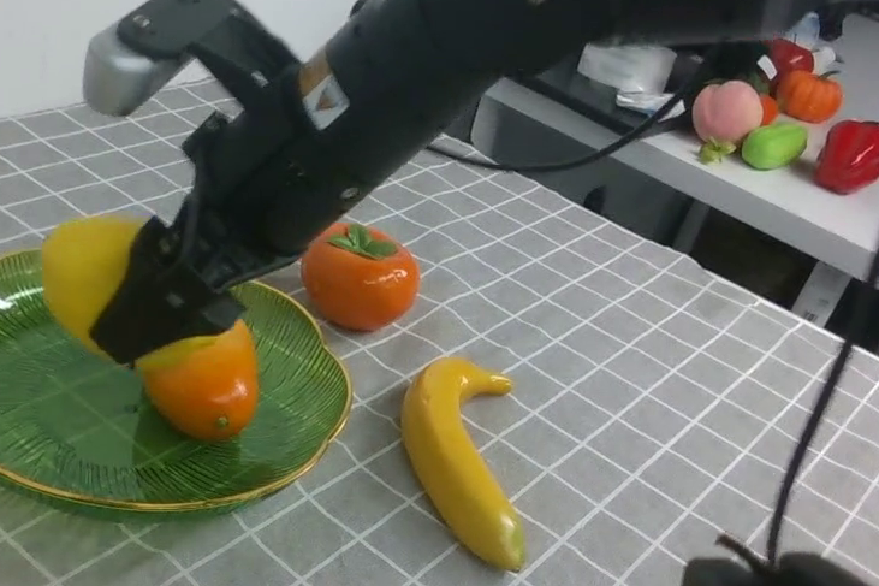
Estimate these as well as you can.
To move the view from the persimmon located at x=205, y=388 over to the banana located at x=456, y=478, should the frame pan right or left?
right

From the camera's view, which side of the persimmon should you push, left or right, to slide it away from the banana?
right

